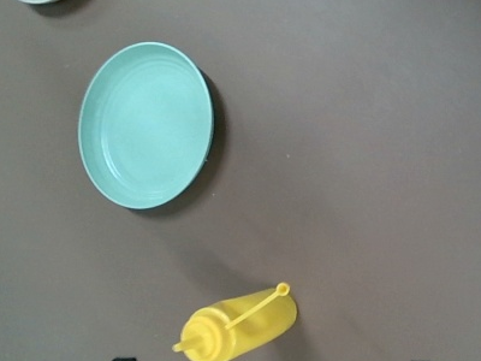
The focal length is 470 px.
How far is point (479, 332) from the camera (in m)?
0.433
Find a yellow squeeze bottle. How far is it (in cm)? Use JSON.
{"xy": [239, 326], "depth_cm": 37.4}
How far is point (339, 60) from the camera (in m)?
0.488
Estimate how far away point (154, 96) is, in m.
0.567
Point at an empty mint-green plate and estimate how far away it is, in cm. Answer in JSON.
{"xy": [144, 125], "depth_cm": 57.3}
